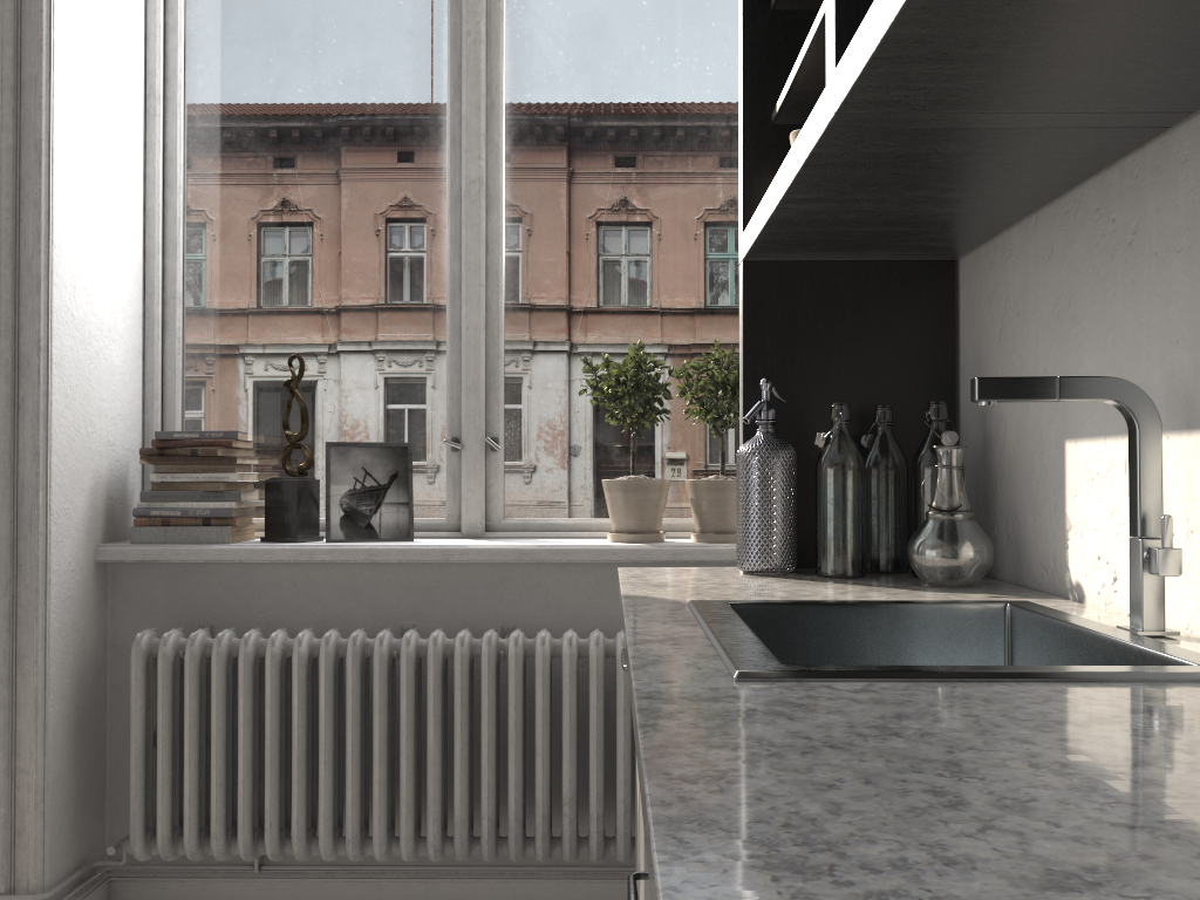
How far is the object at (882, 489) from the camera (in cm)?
188.4
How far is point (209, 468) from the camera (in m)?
2.673
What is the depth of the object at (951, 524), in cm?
165.1
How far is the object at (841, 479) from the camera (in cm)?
180.6
